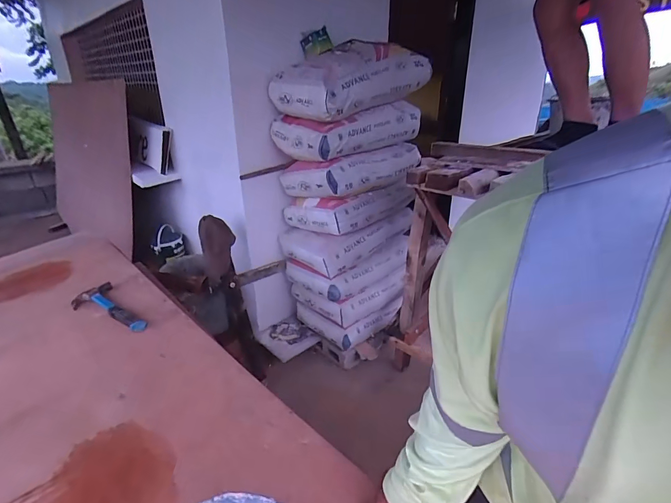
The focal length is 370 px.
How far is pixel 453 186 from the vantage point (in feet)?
3.565

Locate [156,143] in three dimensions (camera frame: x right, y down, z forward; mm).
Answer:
(-939, -567, 1939)

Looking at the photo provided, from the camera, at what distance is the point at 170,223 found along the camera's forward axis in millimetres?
2132

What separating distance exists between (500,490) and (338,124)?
1.149 metres

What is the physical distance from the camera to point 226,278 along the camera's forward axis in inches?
61.72

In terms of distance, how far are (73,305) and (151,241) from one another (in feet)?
3.350

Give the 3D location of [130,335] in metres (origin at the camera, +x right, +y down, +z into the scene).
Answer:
(-0.561, 0.229, 1.018)

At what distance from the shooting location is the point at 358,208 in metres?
1.488

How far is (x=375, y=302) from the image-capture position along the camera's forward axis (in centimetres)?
173.5

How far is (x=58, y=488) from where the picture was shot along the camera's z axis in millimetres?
657

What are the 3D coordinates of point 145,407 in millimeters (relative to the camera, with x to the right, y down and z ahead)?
(-407, 333, 800)

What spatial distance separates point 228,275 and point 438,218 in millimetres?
886

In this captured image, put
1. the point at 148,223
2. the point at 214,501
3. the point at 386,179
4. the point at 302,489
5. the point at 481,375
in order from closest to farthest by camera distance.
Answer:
1. the point at 481,375
2. the point at 214,501
3. the point at 302,489
4. the point at 386,179
5. the point at 148,223

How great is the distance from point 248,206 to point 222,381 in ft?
3.540

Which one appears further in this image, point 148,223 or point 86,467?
point 148,223

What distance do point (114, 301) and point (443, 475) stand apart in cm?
109.7

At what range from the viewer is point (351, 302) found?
64.52 inches

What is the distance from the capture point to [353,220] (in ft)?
4.856

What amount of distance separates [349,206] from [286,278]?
0.547 meters

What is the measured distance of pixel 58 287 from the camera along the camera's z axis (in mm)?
1257

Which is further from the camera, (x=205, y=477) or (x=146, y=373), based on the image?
(x=146, y=373)

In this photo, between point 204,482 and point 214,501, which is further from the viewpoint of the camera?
point 204,482

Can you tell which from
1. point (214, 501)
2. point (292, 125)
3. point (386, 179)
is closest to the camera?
point (214, 501)
